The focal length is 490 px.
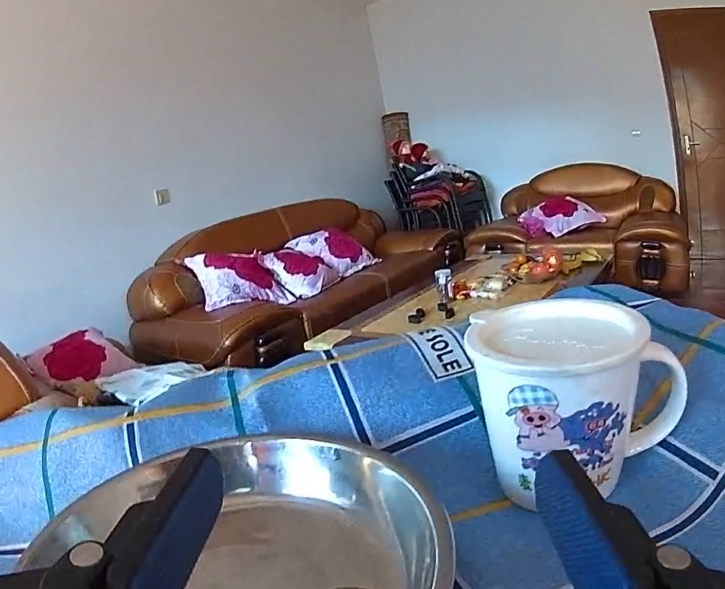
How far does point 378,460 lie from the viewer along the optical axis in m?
0.259

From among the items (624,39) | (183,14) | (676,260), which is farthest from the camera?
(624,39)

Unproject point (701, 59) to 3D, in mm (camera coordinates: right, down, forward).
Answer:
(2685, -1947, 2868)

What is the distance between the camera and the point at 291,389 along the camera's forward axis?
0.335 metres

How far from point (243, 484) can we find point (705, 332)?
330 millimetres

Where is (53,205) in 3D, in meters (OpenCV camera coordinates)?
(-1.651, -0.499, 2.194)

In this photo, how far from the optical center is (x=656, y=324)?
31.1cm

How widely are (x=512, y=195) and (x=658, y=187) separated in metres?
1.179

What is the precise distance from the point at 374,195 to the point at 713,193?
9.714 ft

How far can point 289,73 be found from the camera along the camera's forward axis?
356.0 centimetres

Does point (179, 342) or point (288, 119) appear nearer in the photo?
point (179, 342)

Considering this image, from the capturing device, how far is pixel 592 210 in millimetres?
3077

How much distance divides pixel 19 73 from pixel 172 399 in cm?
271.2

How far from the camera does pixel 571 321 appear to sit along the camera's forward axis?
26.0 cm

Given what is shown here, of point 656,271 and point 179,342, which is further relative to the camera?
point 656,271

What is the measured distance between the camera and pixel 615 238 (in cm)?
274.8

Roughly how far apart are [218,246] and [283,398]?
8.451ft

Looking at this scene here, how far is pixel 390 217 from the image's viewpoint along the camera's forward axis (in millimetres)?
4352

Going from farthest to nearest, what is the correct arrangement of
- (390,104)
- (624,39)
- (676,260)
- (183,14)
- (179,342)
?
(390,104) → (624,39) → (183,14) → (676,260) → (179,342)

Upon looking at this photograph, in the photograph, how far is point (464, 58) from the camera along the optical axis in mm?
3972

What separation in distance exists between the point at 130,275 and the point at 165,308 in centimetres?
41.1

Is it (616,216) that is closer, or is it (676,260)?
(676,260)

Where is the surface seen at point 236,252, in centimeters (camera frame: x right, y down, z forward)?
(-74.3, -25.4, 279.7)
